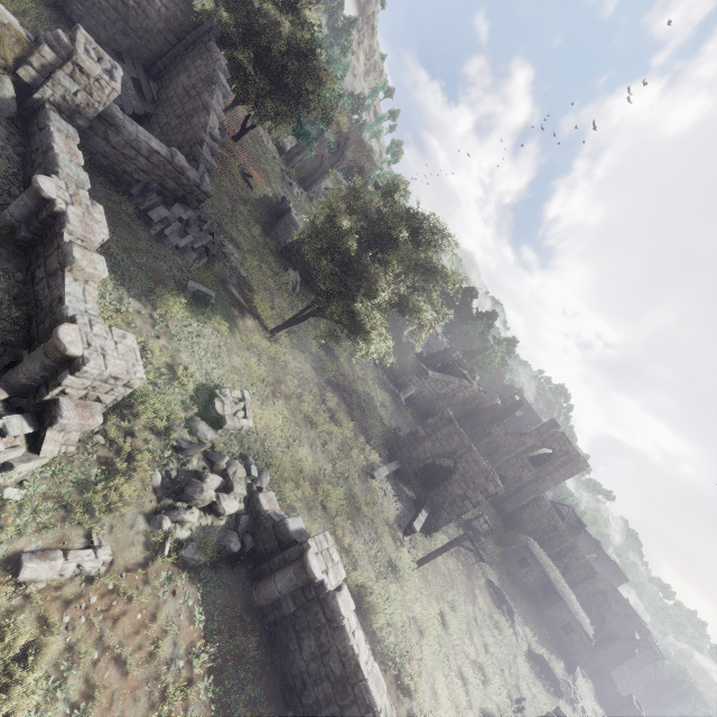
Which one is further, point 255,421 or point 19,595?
point 255,421

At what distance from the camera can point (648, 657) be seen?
5316 cm

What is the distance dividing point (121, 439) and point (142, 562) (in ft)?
9.13

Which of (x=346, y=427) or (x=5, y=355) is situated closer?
(x=5, y=355)

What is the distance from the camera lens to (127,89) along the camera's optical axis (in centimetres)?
1709

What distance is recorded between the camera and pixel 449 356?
49.2 meters

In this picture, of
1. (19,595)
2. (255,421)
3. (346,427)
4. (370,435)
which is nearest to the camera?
(19,595)

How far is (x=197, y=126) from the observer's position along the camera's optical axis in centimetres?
1614

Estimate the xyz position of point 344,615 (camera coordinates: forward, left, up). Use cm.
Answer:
(884, 35, -634)

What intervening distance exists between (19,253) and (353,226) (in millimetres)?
9862

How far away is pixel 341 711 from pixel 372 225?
1649cm

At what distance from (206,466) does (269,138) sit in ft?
139

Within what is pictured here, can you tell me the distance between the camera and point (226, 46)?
739 inches

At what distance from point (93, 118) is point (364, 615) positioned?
62.2 ft

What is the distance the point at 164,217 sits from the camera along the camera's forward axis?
48.2 ft

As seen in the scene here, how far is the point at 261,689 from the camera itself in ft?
26.7

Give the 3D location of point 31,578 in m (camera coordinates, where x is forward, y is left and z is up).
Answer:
(5.80, 5.29, -3.56)

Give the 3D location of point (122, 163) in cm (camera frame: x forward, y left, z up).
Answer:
(1327, 873, 723)

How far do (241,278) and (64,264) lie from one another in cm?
1084

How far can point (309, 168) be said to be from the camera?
152 feet

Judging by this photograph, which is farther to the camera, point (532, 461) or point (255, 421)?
point (532, 461)

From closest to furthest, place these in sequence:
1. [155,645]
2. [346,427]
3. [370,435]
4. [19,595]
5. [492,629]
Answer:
1. [19,595]
2. [155,645]
3. [346,427]
4. [370,435]
5. [492,629]

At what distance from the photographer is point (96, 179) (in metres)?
12.7
